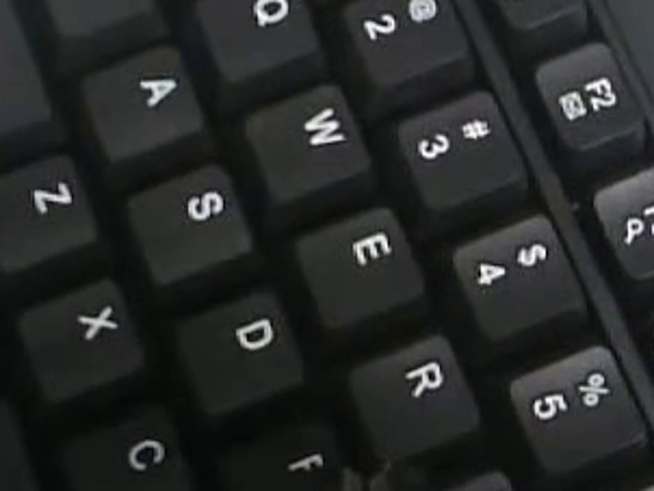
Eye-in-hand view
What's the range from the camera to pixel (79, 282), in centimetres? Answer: 14.7 cm
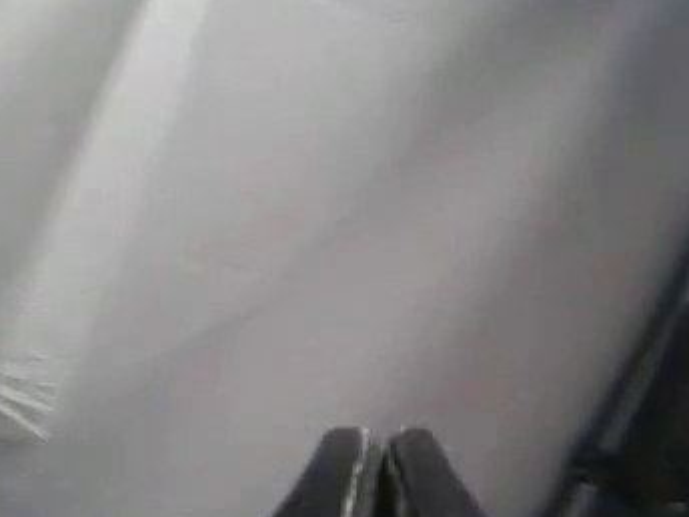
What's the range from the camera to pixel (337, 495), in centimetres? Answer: 9.6 cm
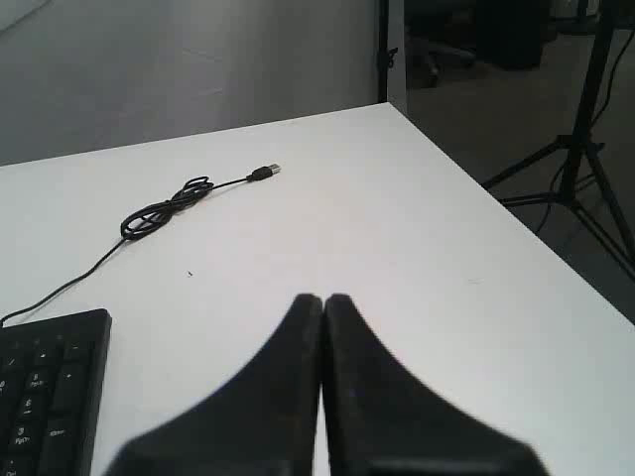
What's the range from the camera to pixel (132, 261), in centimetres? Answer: 42.3 cm
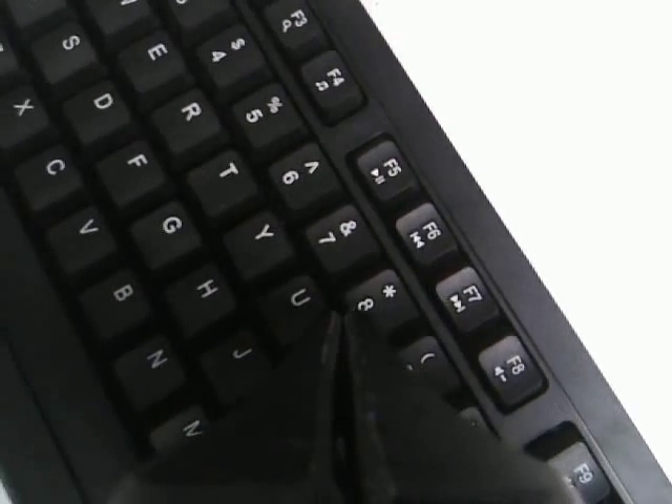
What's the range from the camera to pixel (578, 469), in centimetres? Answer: 12.4 cm
